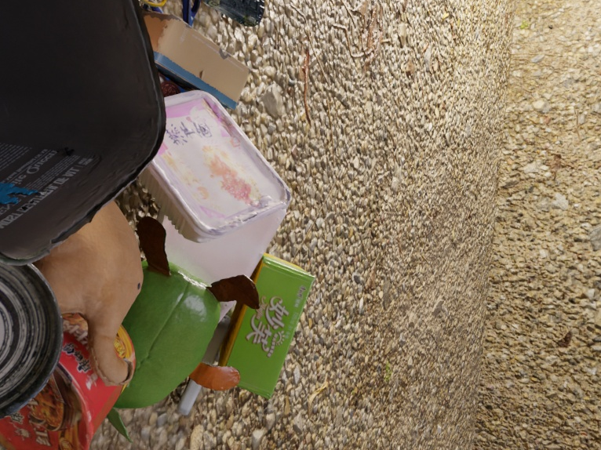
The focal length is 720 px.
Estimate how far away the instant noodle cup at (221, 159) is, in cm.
76.7
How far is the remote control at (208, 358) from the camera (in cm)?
94.8
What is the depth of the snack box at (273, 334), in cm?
94.9
